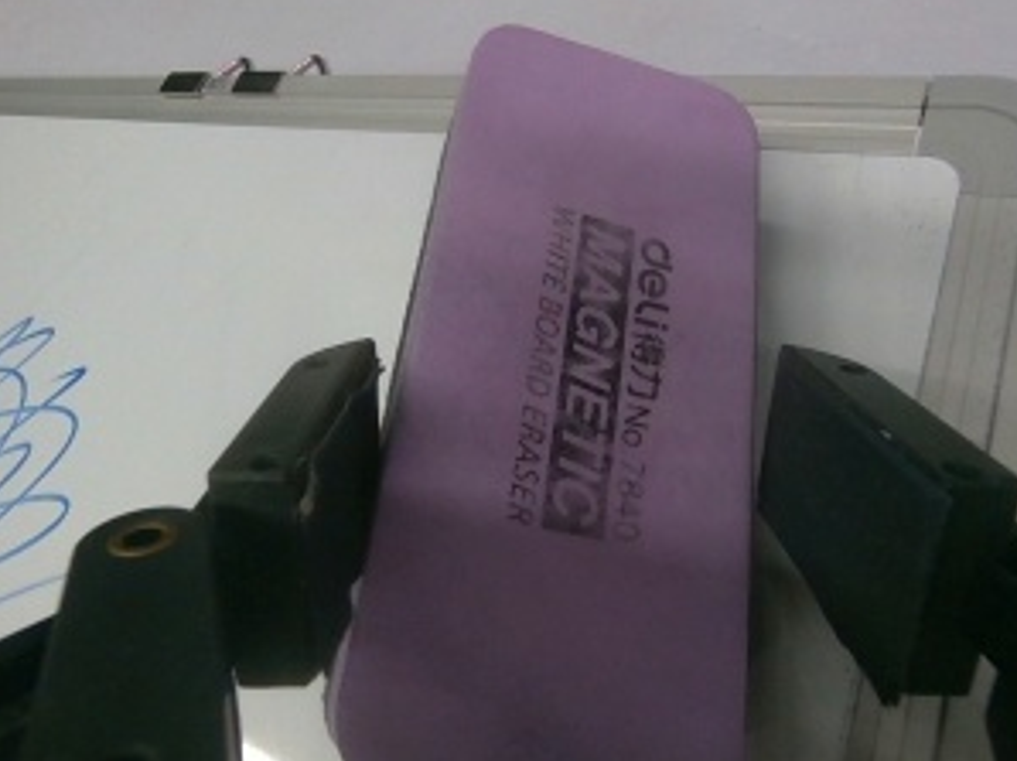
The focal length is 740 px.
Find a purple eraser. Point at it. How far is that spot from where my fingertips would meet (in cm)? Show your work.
Where the fingertips would meet: pixel (559, 404), depth ≈ 11.2 cm
Purple eraser: pixel (547, 643), depth ≈ 7.9 cm
Forward = object depth − fingertip depth = 7.9 − 11.2 = -3.3 cm
Right of the fingertips ≈ -0.4 cm
Down from the fingertips ≈ 2.4 cm
Straight-line distance = √(forward² + right² + down²) = √((-3.3)² + (-0.4)² + 2.4²) = 4.1 cm
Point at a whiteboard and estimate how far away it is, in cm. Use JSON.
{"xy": [76, 267], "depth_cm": 22.2}
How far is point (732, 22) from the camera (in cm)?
17.8
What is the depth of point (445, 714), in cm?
7.7
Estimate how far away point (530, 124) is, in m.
0.103
